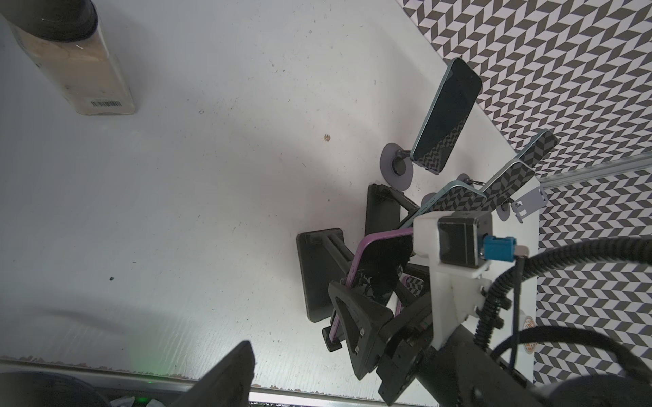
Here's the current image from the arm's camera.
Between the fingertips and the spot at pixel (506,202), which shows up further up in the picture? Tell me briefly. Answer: In the picture, the spot at pixel (506,202) appears further up.
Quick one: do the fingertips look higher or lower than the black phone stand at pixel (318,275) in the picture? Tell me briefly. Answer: In the picture, the fingertips appear lower than the black phone stand at pixel (318,275).
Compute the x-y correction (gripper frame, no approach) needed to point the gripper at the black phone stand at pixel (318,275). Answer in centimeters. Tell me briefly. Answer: Shift 4.3 centimetres left and 11.8 centimetres down.
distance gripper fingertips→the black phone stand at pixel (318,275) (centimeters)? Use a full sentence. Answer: From the fingertips, the distance to the black phone stand at pixel (318,275) comes to 23.0 centimetres.
